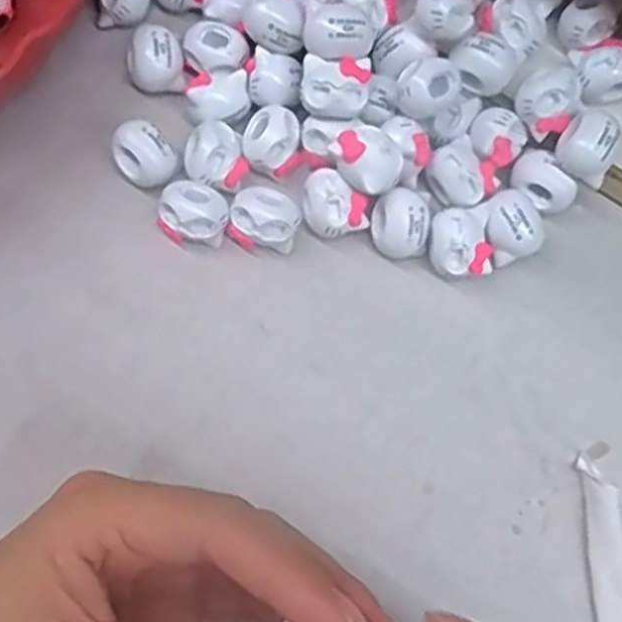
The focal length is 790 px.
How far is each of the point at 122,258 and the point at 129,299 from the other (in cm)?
1.6

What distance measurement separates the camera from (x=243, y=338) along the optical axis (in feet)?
0.954

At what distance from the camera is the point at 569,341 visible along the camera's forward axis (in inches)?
11.60

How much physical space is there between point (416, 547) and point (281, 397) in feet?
0.229

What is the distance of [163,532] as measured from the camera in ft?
0.595

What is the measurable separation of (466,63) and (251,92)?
0.270 ft

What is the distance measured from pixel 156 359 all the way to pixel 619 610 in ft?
0.592

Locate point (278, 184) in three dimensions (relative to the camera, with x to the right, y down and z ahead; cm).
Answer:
(-1.3, -4.9, 30.6)

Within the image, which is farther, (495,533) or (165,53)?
(165,53)

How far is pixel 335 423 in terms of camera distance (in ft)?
0.931

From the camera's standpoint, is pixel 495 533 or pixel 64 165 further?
pixel 64 165

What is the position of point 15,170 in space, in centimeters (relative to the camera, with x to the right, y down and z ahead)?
(-11.3, -5.4, 30.6)

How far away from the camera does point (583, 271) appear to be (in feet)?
0.989

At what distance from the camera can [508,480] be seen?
0.279 meters

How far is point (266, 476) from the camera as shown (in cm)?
27.8

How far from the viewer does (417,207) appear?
28.7 cm

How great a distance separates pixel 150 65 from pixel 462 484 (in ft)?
0.641

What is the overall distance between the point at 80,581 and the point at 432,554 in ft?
0.428

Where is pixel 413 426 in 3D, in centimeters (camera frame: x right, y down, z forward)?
(3.7, 4.1, 28.4)

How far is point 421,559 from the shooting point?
27.4 cm
